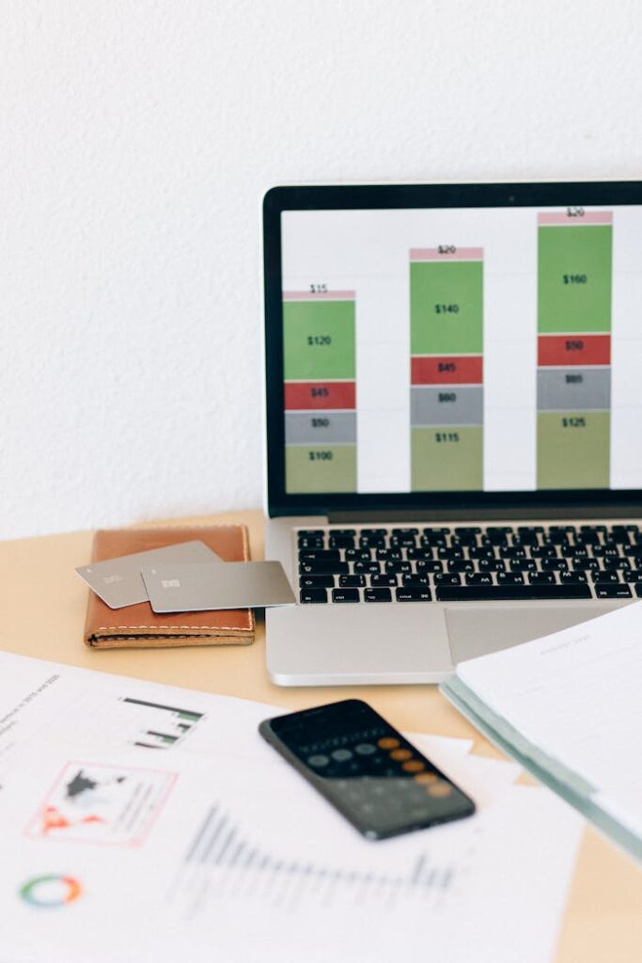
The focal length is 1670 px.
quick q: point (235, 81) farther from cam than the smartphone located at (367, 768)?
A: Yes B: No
A
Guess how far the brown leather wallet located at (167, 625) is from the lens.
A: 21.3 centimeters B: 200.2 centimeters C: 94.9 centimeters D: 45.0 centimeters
C
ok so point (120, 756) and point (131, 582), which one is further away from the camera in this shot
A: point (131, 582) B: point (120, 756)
A
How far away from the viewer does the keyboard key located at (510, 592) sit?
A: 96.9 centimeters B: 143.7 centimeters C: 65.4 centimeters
A
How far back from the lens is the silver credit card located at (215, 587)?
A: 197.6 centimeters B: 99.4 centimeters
B
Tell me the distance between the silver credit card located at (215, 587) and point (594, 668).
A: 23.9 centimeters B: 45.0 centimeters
A
